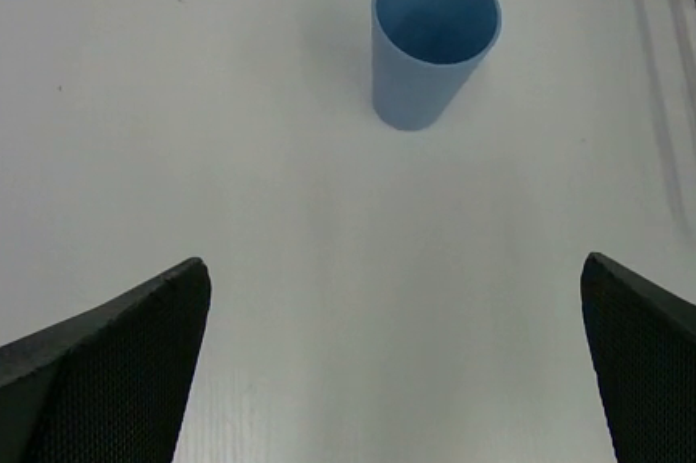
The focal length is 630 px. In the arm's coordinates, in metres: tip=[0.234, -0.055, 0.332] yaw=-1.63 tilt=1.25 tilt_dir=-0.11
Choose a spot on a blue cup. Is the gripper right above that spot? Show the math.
Blue cup: pixel (436, 7)
Spot straight below the gripper: (330, 380)
Gap right in the picture ≈ 0.065 m
Gap up in the picture ≈ 0.258 m
Picture right, in the arm's axes = (cos(yaw), sin(yaw)) = (cos(-1.63), sin(-1.63)) = (-0.059, -0.998)
Picture up, in the arm's axes = (-sin(yaw), cos(yaw)) = (0.998, -0.059)
Move = gap right × picture right + gap up × picture up = 0.065 × (-0.059, -0.998) + 0.258 × (0.998, -0.059) = (0.254, -0.080) m
Goal = tip + move = (0.234, -0.055) + (0.254, -0.080) = (0.488, -0.135) m
Distance to move = √(0.254² + (-0.080)²) = 0.266 m
Lined up (within 0.02 m)? 0.266 ≥ 0.02, so no
